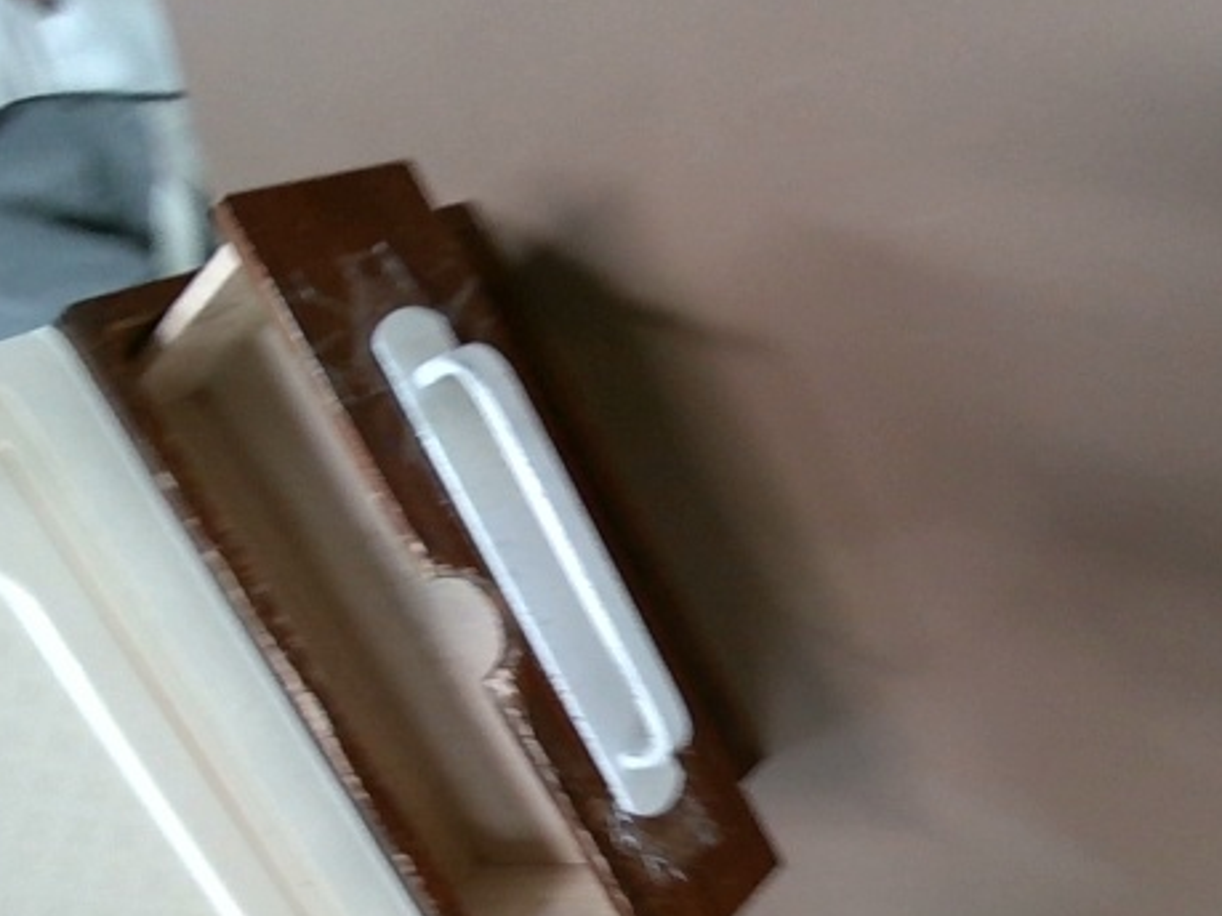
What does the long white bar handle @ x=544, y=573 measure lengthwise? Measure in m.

Around 0.215 meters, longest side.

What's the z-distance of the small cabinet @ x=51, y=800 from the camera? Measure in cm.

Estimated at 38.7 centimeters.

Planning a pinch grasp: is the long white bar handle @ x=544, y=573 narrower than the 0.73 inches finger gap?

no

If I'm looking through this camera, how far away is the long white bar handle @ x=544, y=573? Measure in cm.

38.1 centimeters, roughly.

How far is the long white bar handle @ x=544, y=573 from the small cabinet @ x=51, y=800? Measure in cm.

About 20.6 centimeters.

